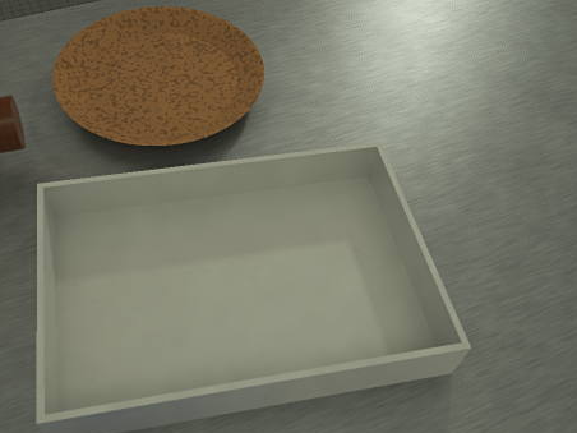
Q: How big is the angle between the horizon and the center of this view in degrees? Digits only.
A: 52
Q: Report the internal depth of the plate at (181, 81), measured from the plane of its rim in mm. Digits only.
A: 9
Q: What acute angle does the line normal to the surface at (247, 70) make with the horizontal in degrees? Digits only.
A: 60
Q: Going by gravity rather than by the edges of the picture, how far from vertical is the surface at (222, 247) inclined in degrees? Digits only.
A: 90
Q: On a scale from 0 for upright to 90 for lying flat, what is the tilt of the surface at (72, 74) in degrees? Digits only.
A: 60
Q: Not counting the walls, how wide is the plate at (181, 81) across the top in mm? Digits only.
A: 134
